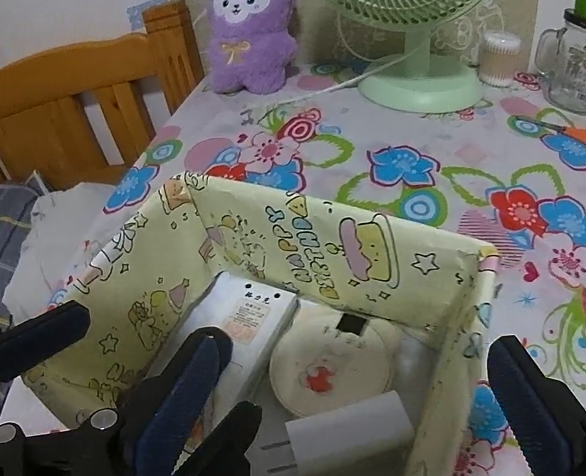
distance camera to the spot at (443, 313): 20.2 centimetres.
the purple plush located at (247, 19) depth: 46.5 centimetres.
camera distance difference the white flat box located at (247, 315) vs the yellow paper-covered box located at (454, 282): 5.7 centimetres.
